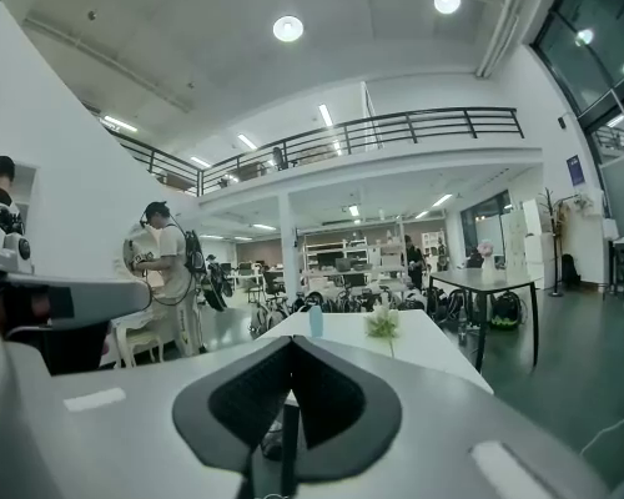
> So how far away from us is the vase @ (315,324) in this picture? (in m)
0.704 m.
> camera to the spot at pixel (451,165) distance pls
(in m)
2.704 m.
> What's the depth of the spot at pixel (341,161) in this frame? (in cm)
316.7 cm.
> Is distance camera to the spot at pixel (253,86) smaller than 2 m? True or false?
False.
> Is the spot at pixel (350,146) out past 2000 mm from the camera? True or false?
True.
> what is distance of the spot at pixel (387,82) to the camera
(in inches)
127.6 in.
